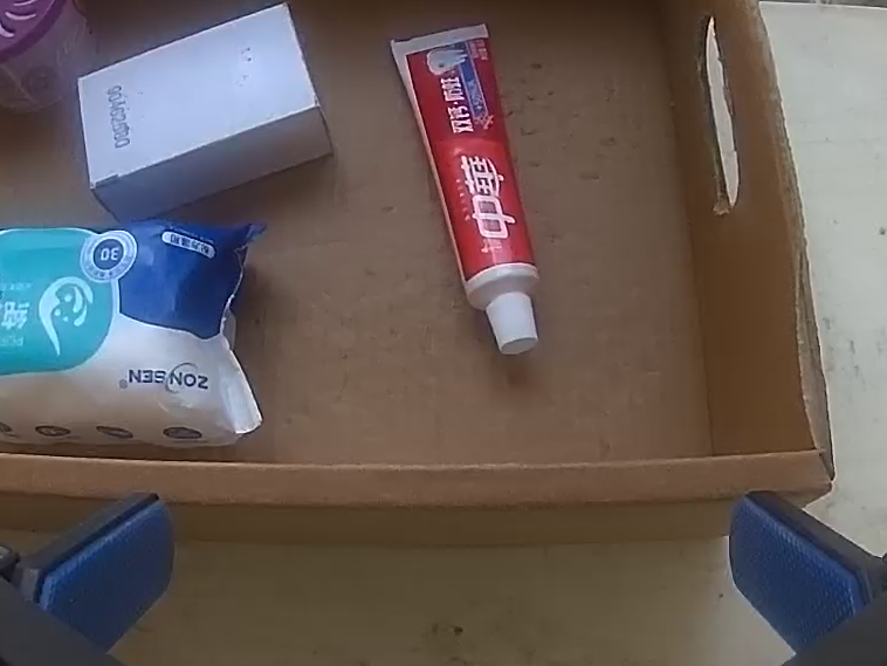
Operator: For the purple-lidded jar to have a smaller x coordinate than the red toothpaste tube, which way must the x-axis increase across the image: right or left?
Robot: right
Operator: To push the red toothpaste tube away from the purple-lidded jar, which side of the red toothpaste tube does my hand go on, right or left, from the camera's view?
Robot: left
